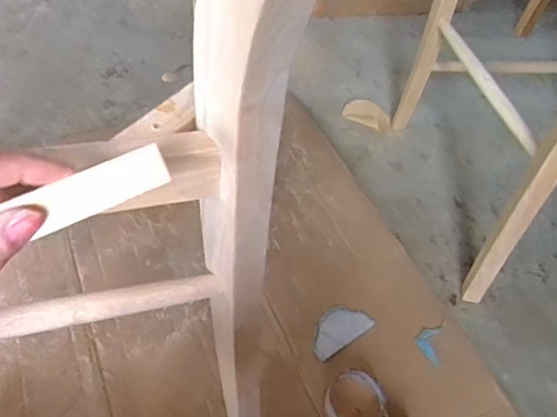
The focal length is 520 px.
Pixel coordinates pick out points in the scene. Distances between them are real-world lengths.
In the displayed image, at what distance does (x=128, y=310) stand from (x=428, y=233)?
0.718 meters

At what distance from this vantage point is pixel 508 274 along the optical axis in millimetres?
914

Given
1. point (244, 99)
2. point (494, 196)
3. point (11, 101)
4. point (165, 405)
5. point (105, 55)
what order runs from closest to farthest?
point (244, 99) → point (165, 405) → point (494, 196) → point (11, 101) → point (105, 55)

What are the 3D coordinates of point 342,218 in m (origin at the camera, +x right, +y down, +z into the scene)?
(0.124, 0.018, 0.995)

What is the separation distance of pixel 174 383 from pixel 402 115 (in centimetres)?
71.5

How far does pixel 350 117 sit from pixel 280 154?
0.589 feet

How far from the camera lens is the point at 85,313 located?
408 mm

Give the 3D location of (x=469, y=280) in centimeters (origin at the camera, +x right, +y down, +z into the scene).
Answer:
(31.9, 12.1, 86.7)

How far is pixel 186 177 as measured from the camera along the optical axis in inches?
12.56

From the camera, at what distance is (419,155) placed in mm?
1110

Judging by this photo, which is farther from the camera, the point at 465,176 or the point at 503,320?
the point at 465,176

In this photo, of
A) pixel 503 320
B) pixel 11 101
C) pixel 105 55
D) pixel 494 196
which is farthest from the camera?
pixel 105 55

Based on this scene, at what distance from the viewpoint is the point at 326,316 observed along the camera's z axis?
865 mm

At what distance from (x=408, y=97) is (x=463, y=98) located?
20.4 centimetres

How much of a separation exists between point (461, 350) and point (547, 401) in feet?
0.556

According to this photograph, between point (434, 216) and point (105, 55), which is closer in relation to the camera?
point (434, 216)

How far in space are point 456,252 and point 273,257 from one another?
1.185 feet

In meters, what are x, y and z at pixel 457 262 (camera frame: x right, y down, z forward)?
(0.331, 0.099, 0.958)

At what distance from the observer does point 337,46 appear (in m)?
1.422

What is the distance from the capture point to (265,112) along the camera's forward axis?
280 mm

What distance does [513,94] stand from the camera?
1.117 metres

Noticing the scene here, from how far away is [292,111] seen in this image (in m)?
1.202
